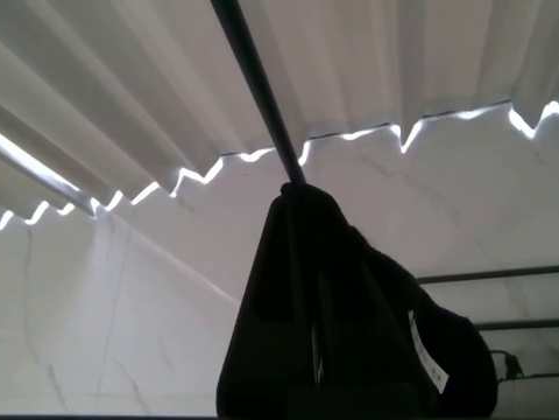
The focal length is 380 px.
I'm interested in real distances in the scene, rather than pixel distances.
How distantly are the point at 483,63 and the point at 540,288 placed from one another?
2.179 ft

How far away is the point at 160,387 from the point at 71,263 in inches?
26.89

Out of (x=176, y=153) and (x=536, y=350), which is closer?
(x=536, y=350)

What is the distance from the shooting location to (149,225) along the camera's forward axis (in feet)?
4.96

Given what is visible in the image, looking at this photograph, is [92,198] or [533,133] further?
[92,198]

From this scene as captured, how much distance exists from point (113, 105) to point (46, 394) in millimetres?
1031

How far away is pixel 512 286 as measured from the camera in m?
1.07

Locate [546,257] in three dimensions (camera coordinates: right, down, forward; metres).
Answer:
(0.753, 0.133, 1.080)

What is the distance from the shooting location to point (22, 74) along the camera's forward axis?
102.5cm

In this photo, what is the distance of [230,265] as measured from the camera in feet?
4.40

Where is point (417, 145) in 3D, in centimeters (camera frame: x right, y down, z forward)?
(48.7, -22.7, 134.6)

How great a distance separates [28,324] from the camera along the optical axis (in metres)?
1.45

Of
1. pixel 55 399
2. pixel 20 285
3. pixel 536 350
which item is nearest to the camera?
pixel 536 350

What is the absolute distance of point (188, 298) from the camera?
1327 millimetres

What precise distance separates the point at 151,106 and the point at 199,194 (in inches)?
16.31

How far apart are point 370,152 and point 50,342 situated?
1393 millimetres

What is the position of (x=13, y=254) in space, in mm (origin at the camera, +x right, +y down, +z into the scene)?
(-1195, 202, 1644)

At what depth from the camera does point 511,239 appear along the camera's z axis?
1128mm

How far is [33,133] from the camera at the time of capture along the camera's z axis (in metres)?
1.22

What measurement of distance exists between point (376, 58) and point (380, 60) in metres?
0.01

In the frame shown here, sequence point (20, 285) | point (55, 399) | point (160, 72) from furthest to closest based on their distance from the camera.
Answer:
point (20, 285) > point (55, 399) > point (160, 72)

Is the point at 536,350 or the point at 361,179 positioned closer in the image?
the point at 536,350

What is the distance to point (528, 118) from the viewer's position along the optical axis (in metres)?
1.26
